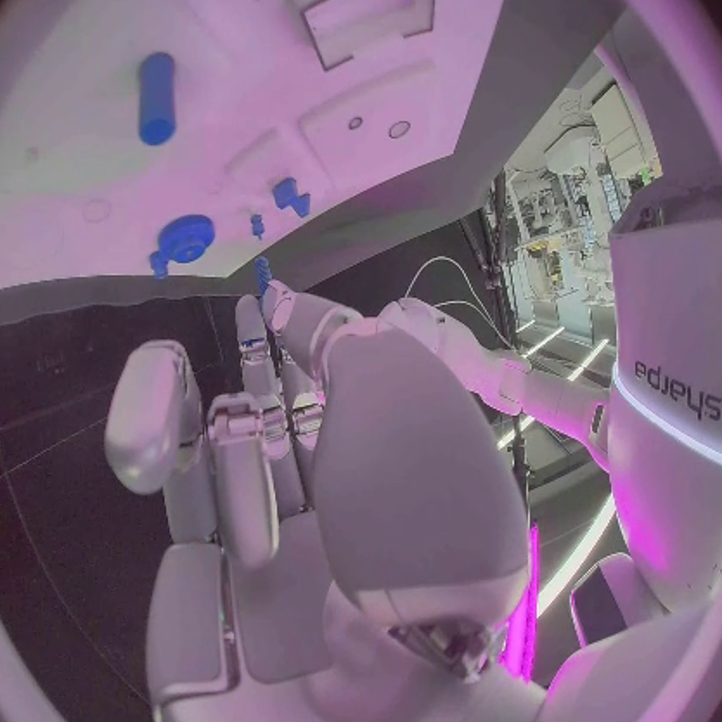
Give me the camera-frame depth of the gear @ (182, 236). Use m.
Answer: 0.176 m
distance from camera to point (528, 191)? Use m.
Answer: 2.224 m
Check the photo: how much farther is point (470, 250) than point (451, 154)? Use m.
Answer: 0.423 m
